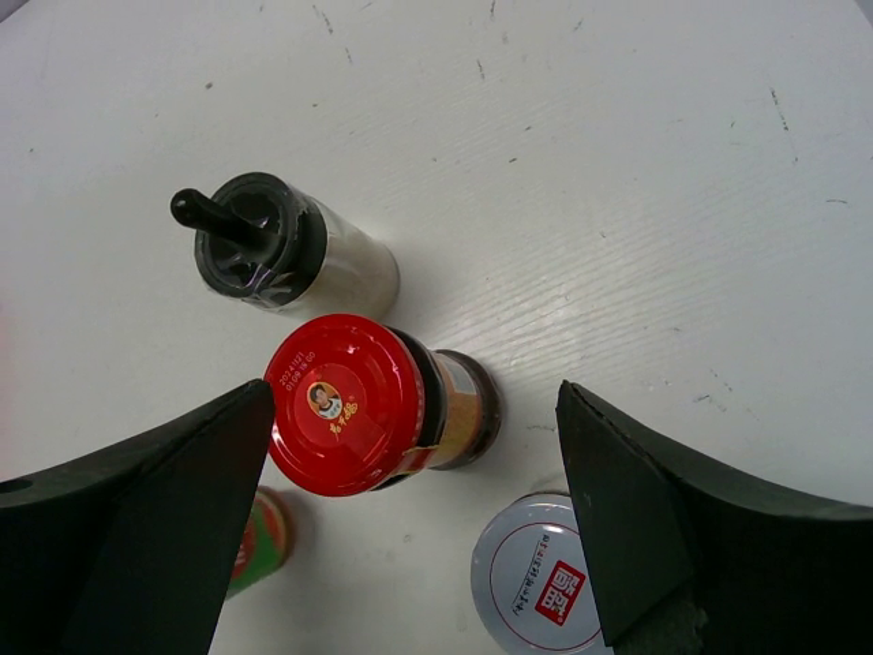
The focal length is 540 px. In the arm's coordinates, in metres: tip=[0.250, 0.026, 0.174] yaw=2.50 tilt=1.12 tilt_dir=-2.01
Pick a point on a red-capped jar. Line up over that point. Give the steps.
Red-capped jar: pixel (374, 408)
Going straight down, the gripper lands at: (531, 417)
Error right in the picture ≈ -0.027 m
Error up in the picture ≈ -0.002 m
Picture right, in the arm's axes = (cos(yaw), sin(yaw)) = (cos(2.50), sin(2.50)) = (-0.801, 0.598)
Picture up, in the arm's axes = (-sin(yaw), cos(yaw)) = (-0.598, -0.801)
Move = error right · picture right + error up · picture up = -0.027 · (-0.801, 0.598) + (-0.002) · (-0.598, -0.801) = (0.023, -0.015) m
Goal = tip + move = (0.250, 0.026) + (0.023, -0.015) = (0.273, 0.011) m
Length of the move = √(0.023² + (-0.015)²) = 0.027 m
Lined up to begin with (within 0.02 m)? 0.027 ≥ 0.02, so no
